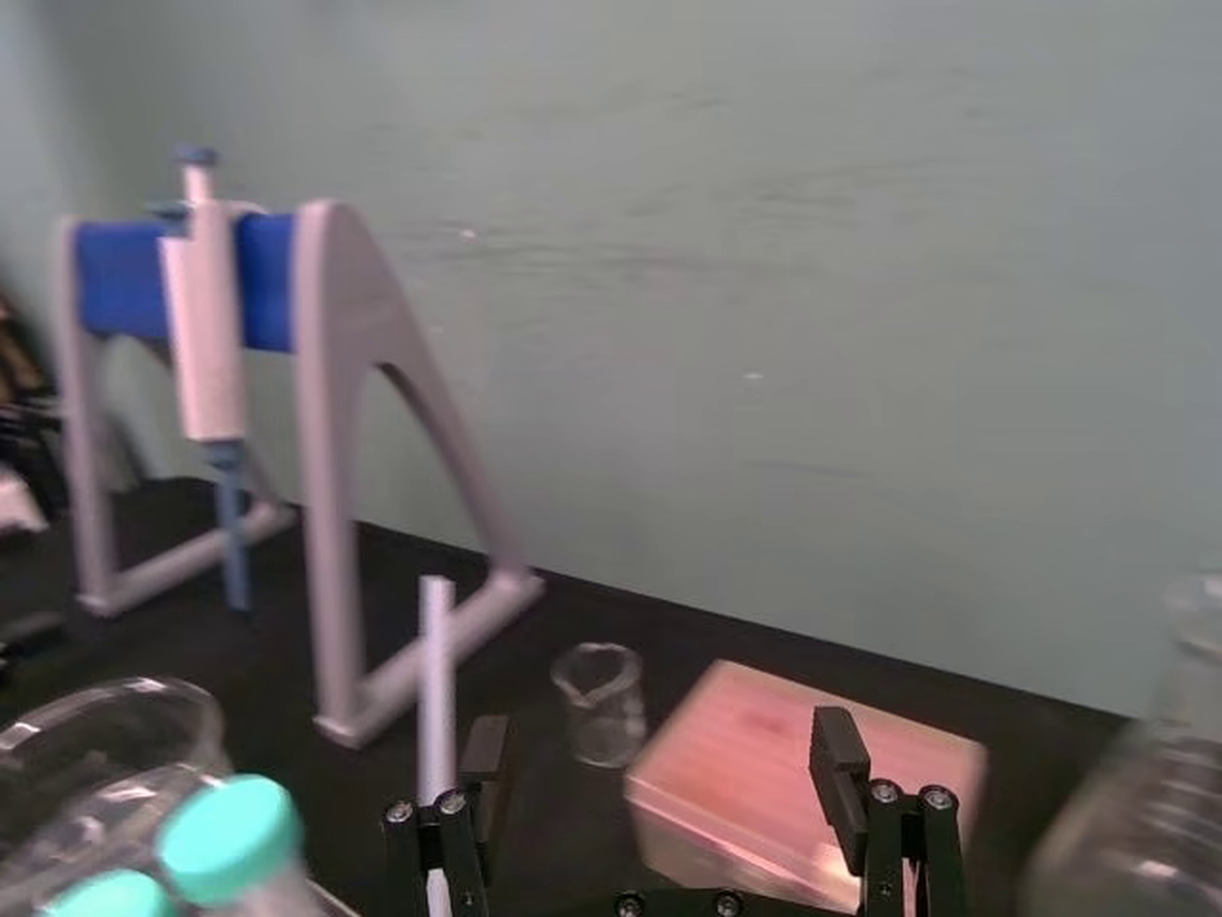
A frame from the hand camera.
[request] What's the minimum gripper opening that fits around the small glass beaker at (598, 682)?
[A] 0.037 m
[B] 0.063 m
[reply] A
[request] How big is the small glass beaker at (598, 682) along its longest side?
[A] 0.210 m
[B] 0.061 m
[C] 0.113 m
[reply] B
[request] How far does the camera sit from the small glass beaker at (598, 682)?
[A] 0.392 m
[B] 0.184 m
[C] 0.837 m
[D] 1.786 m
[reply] A
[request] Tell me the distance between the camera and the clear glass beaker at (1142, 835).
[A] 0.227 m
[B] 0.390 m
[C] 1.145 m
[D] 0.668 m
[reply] A
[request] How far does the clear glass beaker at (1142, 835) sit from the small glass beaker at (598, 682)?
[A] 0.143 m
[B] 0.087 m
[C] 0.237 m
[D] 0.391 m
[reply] C
